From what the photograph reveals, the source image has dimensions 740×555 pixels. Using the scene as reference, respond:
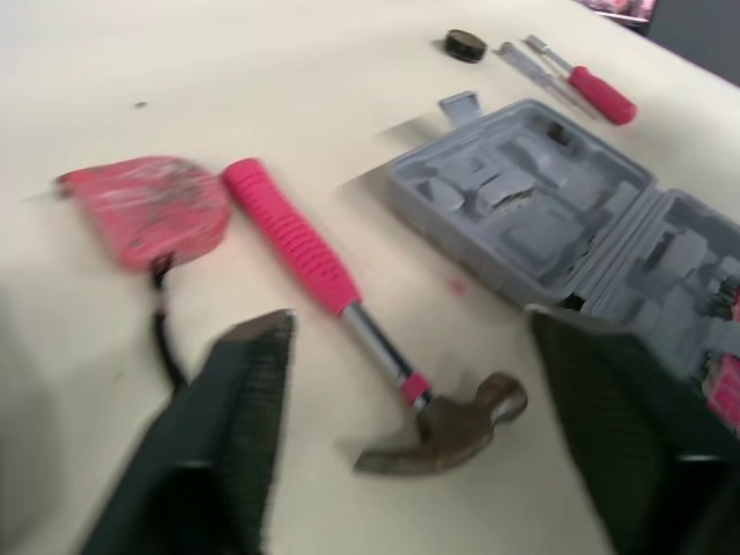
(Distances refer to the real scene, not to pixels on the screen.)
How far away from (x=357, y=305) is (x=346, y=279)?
0.49 inches

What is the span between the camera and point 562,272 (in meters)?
0.235

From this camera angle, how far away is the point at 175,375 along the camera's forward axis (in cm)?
15.4

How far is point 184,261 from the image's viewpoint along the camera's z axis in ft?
0.605

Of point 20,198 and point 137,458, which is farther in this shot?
point 20,198

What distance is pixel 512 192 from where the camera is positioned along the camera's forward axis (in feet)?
0.884

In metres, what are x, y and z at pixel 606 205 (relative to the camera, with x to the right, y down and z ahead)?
(0.147, -0.046, 0.291)

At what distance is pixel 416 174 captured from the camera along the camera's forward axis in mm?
254

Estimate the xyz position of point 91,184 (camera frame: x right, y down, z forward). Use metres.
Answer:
(-0.117, -0.039, 0.186)

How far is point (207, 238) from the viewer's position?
0.191 meters

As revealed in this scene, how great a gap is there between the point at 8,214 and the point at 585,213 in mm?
294

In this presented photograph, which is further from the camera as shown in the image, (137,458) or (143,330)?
(143,330)

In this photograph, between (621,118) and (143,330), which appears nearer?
(143,330)

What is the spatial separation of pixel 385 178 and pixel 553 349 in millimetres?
180

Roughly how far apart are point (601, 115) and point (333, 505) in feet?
1.377

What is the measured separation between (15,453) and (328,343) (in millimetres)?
101

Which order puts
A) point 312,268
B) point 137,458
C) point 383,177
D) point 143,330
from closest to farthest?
1. point 137,458
2. point 143,330
3. point 312,268
4. point 383,177

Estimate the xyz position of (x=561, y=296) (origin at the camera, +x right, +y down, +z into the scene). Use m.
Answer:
(0.088, 0.009, 0.216)

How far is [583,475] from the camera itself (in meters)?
0.082

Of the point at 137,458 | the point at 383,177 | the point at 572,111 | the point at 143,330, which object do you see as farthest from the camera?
the point at 572,111

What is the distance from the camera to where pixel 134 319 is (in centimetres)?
16.2

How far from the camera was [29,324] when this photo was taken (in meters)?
0.151

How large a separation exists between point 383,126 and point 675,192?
0.212m
